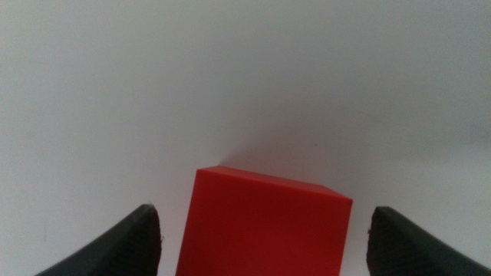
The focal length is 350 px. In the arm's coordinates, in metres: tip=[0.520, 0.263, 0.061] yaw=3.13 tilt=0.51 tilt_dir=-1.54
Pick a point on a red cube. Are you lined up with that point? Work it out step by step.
Red cube: at (265, 223)
Where the gripper would land: (261, 233)
Gap right in the picture ≈ 0.000 m
Gap up in the picture ≈ 0.004 m
Picture right, in the arm's axes = (cos(yaw), sin(yaw)) = (cos(3.13), sin(3.13)) = (-1.000, 0.012)
Picture up, in the arm's axes = (-sin(yaw), cos(yaw)) = (-0.012, -1.000)
Move = gap right × picture right + gap up × picture up = 0.000 × (-1.000, 0.012) + 0.004 × (-0.012, -1.000) = (0.000, -0.004) m
Goal = tip + move = (0.520, 0.263) + (0.000, -0.004) = (0.520, 0.259) m
Length of the move = √(0.000² + (-0.004)²) = 0.004 m
Lined up (within 0.02 m)? 0.004 < 0.02, so yes
